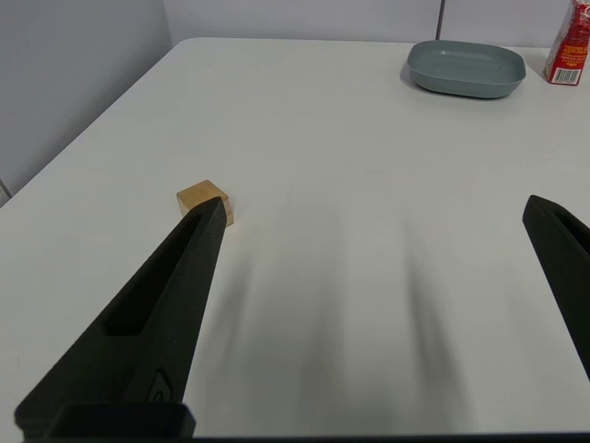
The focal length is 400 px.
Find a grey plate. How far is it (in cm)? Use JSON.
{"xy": [460, 68], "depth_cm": 50.0}
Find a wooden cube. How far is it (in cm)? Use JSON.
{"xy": [189, 194], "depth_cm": 26.3}
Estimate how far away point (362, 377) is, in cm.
19.8
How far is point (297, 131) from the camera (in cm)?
38.2
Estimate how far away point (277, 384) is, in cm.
19.4
